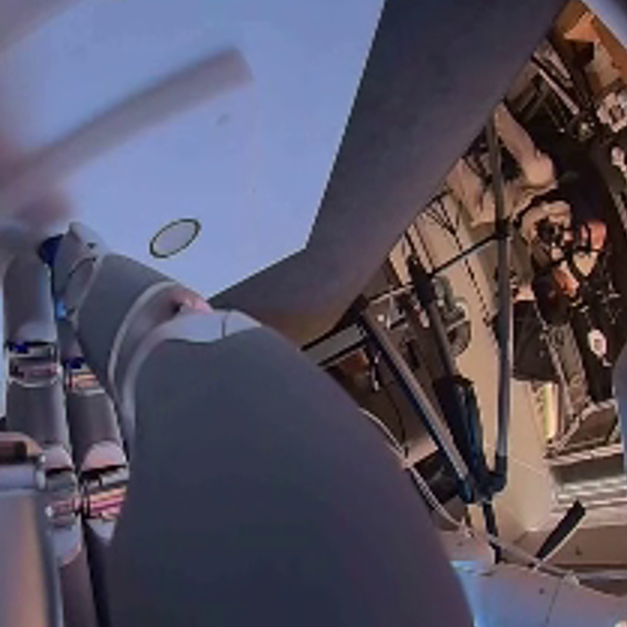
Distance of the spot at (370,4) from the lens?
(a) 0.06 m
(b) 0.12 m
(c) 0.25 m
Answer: (b) 0.12 m
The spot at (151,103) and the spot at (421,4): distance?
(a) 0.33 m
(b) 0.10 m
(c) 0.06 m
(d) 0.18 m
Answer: (b) 0.10 m
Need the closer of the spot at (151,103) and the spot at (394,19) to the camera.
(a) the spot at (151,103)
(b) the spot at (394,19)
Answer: (a) the spot at (151,103)
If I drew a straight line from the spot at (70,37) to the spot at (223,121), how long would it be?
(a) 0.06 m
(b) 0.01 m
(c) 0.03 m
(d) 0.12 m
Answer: (a) 0.06 m
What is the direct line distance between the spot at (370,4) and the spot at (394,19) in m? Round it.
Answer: 0.02 m.
